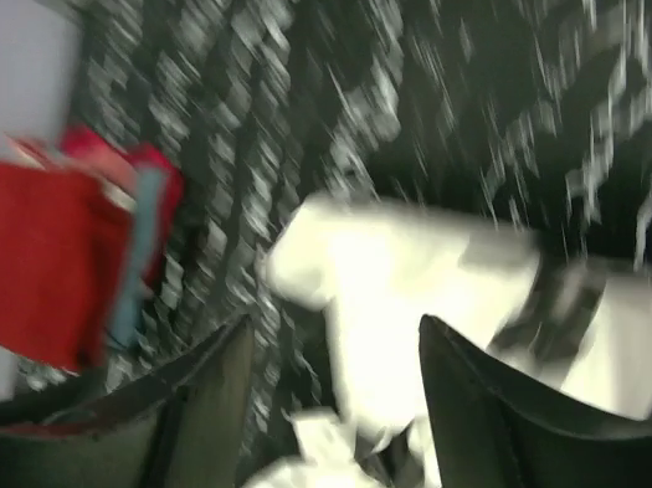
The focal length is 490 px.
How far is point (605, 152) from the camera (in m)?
0.38
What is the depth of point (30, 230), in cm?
56.9
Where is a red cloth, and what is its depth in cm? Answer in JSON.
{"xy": [39, 287], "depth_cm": 54.7}
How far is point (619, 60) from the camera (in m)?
0.38
